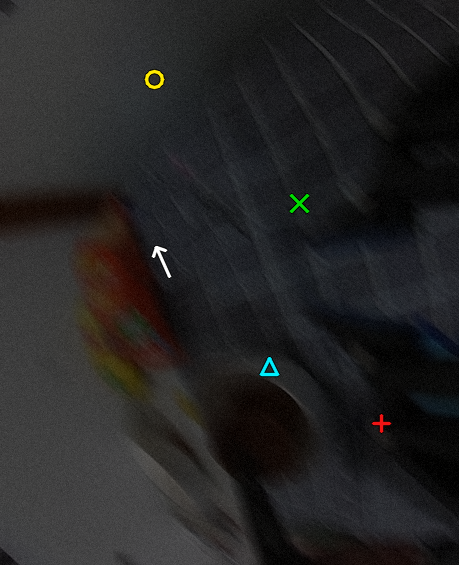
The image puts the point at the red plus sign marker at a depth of 6.0cm.
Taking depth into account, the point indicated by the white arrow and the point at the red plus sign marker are 29.1cm apart.
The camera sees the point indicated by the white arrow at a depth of 30.2cm.
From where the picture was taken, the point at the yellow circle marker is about 24.8cm away.
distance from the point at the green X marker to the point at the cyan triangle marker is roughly 12.0cm
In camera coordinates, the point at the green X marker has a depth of 17.8cm.
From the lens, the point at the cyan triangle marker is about 17.0cm away.
